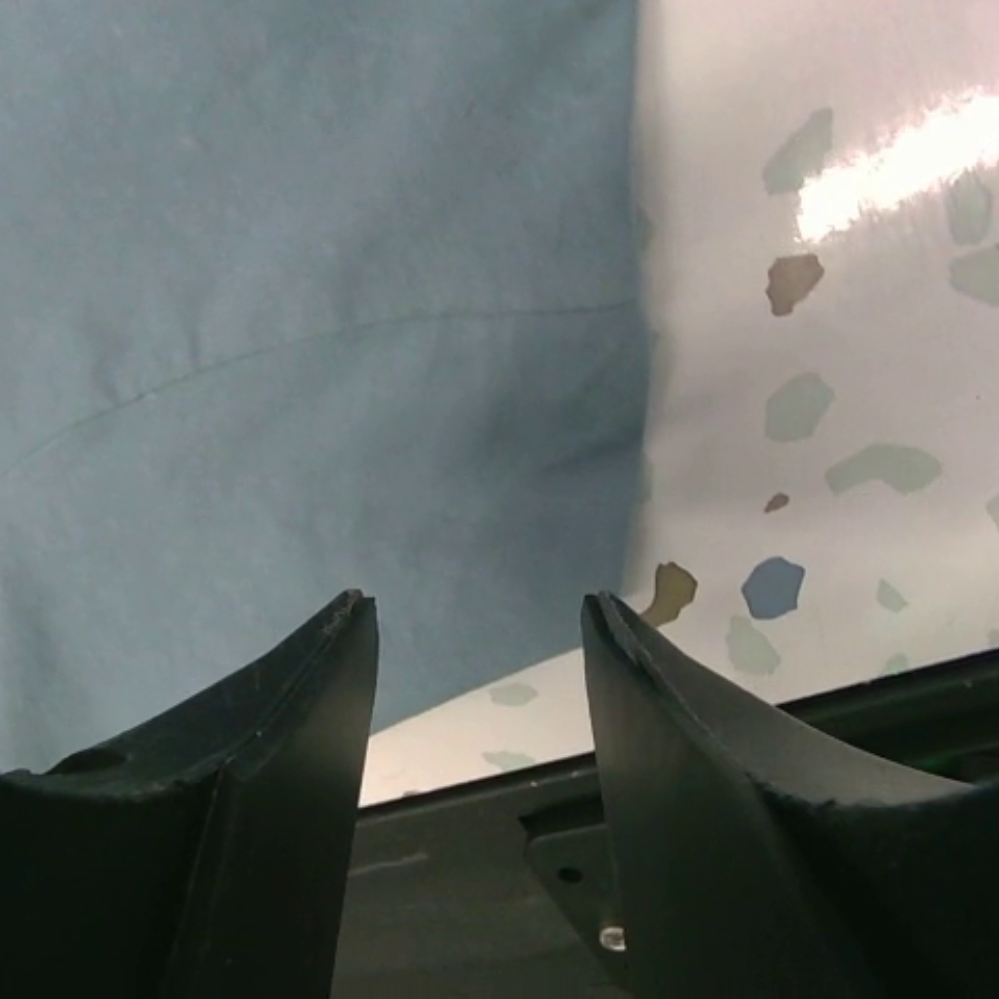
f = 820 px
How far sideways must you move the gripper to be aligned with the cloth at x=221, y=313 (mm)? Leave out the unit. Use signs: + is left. 51
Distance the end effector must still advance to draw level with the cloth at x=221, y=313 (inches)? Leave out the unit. 2.0
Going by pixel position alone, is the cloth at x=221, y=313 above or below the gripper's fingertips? above
